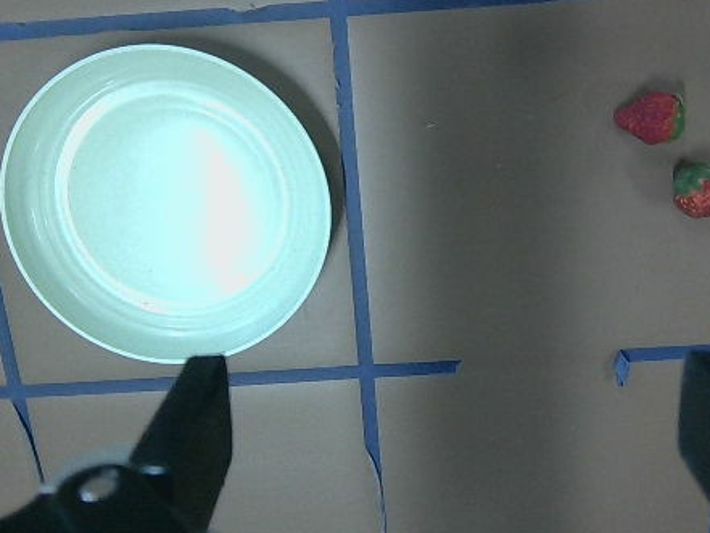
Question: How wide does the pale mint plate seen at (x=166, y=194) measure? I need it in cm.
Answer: approximately 19.6 cm

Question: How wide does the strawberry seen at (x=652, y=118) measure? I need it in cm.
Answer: approximately 3.7 cm

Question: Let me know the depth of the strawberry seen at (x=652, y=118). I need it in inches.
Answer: approximately 16.9 in

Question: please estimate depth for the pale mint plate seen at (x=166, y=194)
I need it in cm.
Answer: approximately 46.4 cm

